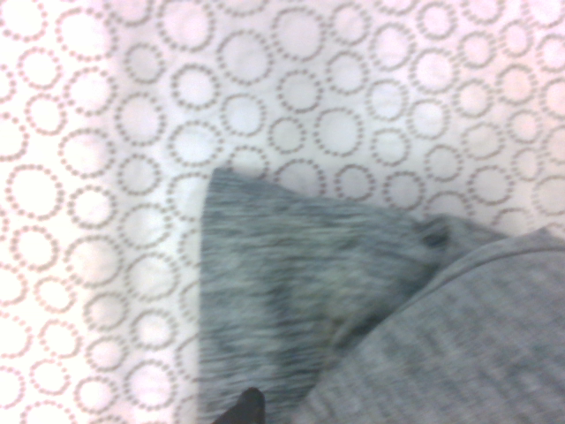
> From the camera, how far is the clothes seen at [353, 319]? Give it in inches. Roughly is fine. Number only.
7
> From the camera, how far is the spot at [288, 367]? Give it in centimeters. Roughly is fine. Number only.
18
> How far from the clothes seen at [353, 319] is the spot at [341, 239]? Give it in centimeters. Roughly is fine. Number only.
3
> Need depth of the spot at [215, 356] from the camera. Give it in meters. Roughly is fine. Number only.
0.18
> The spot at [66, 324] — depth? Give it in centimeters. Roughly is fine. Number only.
18
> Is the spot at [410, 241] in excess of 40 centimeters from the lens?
No
